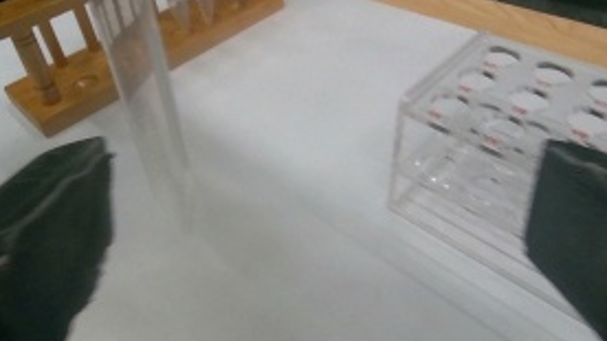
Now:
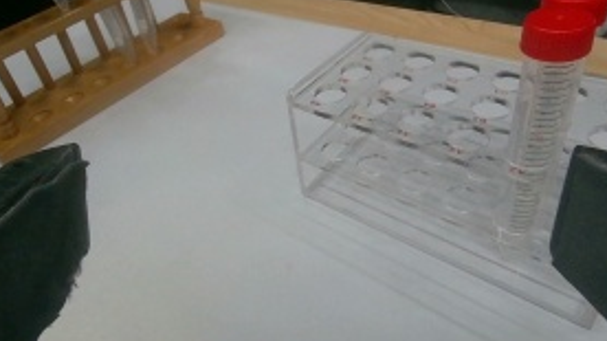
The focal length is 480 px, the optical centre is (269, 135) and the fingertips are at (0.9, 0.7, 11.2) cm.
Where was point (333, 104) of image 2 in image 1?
[455, 118]
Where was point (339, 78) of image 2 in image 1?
[459, 85]
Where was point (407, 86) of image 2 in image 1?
[542, 105]
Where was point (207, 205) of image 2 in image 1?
[277, 208]
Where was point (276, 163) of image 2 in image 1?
[354, 167]
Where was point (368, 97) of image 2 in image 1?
[494, 113]
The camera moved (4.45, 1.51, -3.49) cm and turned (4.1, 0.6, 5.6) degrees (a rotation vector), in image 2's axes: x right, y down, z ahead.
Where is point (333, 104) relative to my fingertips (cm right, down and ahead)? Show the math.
Match in image 1: (455, 118)
Lens distortion: small
With the camera's turn undone = (455, 118) rotated by (-4.1, -0.6, -5.6) degrees = (448, 135)
Disparity in x = 448 - 333 = 115 px
Pixels from centre = 448 - 269 = 179 px
Depth = (focal length * move right - pixels from centre * move ahead) / disparity = (480 * 4.45 - 179 * (-3.49)) / 115 = (2136 - (-624.71)) / 115 = 2760.71 / 115 = 24.0 cm
Right of the camera = (x - centre x) * depth / focal length = (333 - 269) * 24.0 / 480 = 3.2 cm
Down from the camera = (y - centre y) * depth / focal length = (104 - 135) * 24.0 / 480 = -1.6 cm
Offset = (right, down, depth) - fingertips = (3.2, -1.6, 24.0) - (0.9, 0.7, 11.2) = (2.3, -2.3, 12.8) cm
Would closing now pinch that exact spot? no
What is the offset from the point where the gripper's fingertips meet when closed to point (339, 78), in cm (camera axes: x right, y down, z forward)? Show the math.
Match in image 1: (459, 85)
Lens distortion: small
With the camera's turn undone = (459, 85) rotated by (-4.1, -0.6, -5.6) degrees = (448, 102)
Disparity in x = 448 - 339 = 109 px
Pixels from centre = 448 - 269 = 179 px
Depth = (focal length * move right - pixels from centre * move ahead) / disparity = (480 * 4.45 - 179 * (-3.49)) / 109 = (2136 - (-624.71)) / 109 = 2760.71 / 109 = 25.3 cm
Right of the camera = (x - centre x) * depth / focal length = (339 - 269) * 25.3 / 480 = 3.7 cm
Down from the camera = (y - centre y) * depth / focal length = (78 - 135) * 25.3 / 480 = -3.0 cm
Offset = (right, down, depth) - fingertips = (3.7, -3.0, 25.3) - (0.9, 0.7, 11.2) = (2.8, -3.7, 14.1) cm
Would closing now pinch that exact spot? no
